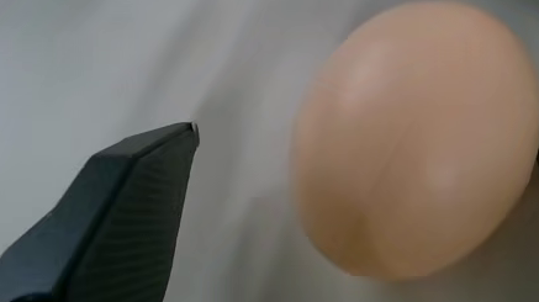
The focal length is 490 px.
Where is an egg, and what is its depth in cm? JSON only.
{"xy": [419, 120], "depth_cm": 7.4}
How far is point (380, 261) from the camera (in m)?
0.077
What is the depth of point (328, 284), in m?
0.094
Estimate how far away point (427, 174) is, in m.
0.072
